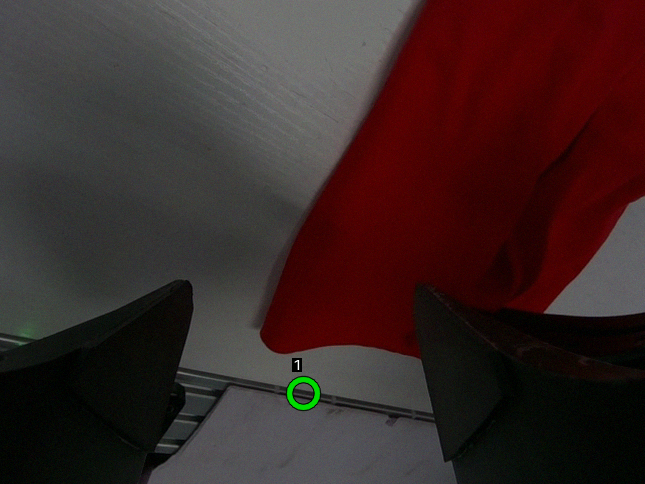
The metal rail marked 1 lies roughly 0.180 meters from the fingertips.
